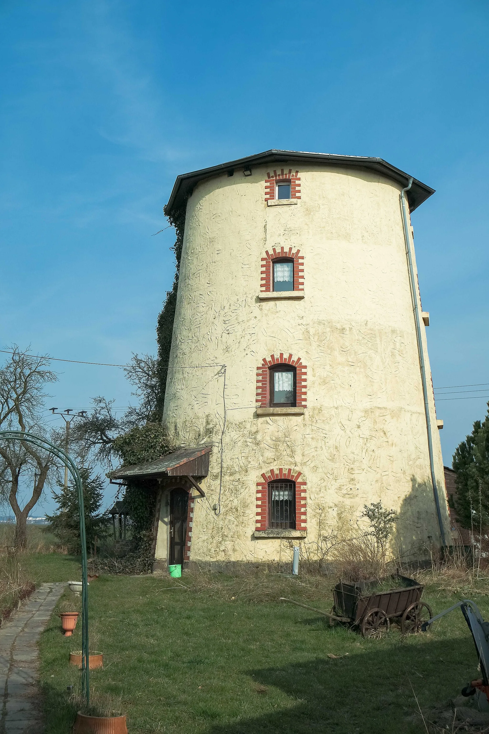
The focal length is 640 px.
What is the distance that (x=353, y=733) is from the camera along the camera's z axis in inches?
270

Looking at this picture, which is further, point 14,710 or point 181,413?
point 181,413

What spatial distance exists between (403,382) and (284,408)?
13.5ft

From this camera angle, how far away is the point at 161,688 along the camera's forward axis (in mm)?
8062

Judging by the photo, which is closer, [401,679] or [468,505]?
[401,679]

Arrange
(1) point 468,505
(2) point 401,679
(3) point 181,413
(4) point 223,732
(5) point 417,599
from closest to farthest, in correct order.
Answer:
(4) point 223,732, (2) point 401,679, (5) point 417,599, (1) point 468,505, (3) point 181,413

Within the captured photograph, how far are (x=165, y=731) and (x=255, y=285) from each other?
15.4m

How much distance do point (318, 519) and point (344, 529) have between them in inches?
31.0

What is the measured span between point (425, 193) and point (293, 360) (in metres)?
9.03

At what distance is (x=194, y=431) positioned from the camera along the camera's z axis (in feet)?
67.9

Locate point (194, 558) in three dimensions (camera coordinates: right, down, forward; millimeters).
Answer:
(-1521, 5791, 19234)

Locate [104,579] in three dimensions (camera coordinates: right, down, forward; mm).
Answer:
(-4110, 6227, 18656)

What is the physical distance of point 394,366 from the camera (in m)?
20.2

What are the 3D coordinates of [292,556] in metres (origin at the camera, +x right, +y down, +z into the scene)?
(1.37, 5.38, 18.05)

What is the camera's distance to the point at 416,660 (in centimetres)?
959

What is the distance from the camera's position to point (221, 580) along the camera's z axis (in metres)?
17.1

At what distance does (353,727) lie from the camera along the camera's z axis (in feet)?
23.2

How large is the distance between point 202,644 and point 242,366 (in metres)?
10.5

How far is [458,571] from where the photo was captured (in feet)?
51.9

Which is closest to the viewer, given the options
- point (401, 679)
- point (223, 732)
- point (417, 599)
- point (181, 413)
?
point (223, 732)

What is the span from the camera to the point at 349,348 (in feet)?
65.1

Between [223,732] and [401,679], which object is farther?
[401,679]

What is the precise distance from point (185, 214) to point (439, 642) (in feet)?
59.9
